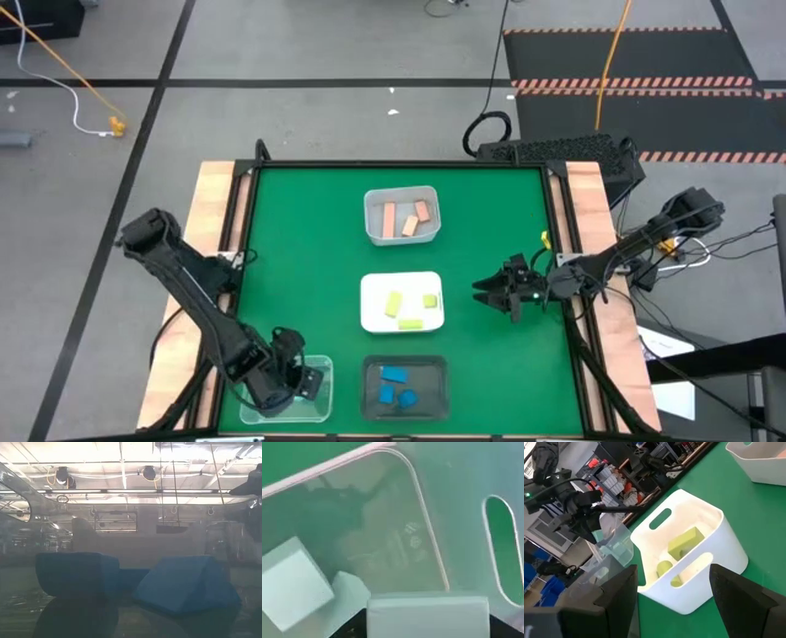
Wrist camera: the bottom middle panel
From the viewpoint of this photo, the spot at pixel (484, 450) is 13 cm away.
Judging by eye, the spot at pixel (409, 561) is 20 cm from the camera.
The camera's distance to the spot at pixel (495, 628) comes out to 8 cm.
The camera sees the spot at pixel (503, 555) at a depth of 23 cm.
